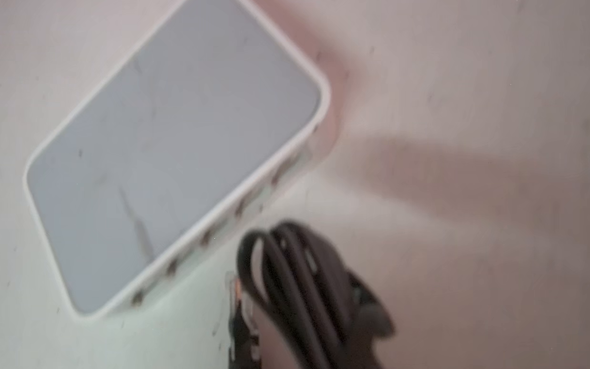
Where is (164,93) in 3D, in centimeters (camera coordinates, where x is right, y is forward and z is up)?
(-4.4, 10.3, 2.8)

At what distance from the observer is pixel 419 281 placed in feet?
0.312

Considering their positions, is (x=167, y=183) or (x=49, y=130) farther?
(x=49, y=130)

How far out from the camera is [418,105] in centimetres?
10.8

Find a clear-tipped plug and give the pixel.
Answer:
(239, 299)

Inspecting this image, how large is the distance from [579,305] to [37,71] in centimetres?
22.8

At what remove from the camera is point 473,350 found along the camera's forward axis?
89mm

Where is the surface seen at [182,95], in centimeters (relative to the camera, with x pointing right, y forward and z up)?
(-3.7, 10.1, 2.7)

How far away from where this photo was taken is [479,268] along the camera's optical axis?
0.307 ft

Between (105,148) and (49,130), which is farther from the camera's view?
(49,130)

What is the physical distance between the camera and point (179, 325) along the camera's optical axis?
0.104 metres

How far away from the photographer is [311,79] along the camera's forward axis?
3.67 inches

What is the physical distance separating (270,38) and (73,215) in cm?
8.4

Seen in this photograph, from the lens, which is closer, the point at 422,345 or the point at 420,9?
the point at 422,345

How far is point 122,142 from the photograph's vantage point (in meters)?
0.102

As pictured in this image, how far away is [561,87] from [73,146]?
15.1cm

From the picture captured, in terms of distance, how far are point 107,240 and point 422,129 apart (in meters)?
0.103

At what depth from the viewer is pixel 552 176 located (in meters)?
0.097
